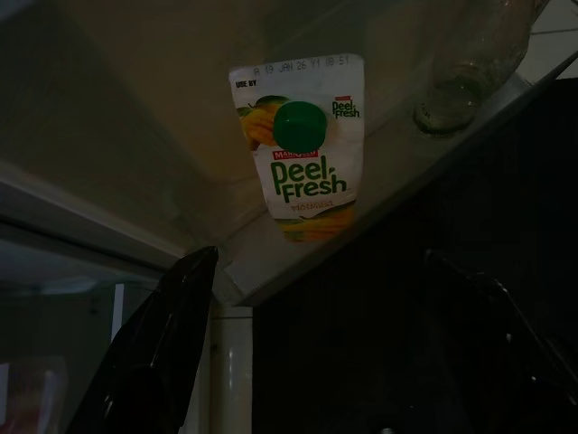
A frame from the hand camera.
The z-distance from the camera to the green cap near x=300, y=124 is 146 millimeters.
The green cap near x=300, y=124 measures 21 millimeters across.
